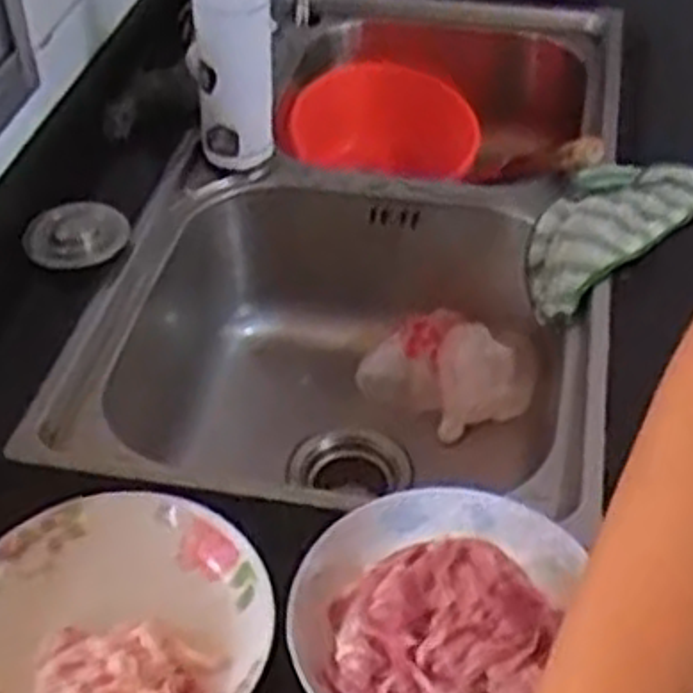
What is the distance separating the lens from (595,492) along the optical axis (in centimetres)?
71.7

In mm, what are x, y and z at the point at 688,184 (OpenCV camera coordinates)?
(288, -137, 936)

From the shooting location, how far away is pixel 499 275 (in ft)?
3.31

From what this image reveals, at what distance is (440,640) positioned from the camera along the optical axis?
1.889 ft

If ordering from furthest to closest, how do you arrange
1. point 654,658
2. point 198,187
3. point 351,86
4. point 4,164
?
1. point 351,86
2. point 198,187
3. point 4,164
4. point 654,658

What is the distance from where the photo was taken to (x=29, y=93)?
2.990 feet

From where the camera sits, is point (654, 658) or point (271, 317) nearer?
point (654, 658)

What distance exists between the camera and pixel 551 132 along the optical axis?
1.27 metres

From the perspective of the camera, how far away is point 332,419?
3.356 ft

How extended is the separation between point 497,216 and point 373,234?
120 mm

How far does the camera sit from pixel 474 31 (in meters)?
1.23

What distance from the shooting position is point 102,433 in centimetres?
76.1

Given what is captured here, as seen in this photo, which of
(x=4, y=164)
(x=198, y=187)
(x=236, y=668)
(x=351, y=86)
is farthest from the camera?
(x=351, y=86)

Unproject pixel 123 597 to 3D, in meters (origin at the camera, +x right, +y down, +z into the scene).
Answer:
(-0.129, 0.145, 0.652)

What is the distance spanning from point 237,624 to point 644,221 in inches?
19.09

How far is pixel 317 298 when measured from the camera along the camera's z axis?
1053 millimetres

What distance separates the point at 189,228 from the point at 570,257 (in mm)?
330

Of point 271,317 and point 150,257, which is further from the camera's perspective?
point 271,317

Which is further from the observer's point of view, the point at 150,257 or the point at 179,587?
the point at 150,257

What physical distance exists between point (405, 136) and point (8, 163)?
1.624 feet

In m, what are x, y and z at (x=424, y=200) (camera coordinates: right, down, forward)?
(0.070, -0.130, 0.994)

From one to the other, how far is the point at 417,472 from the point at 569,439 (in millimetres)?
261

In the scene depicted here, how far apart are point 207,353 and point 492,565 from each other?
1.642 feet
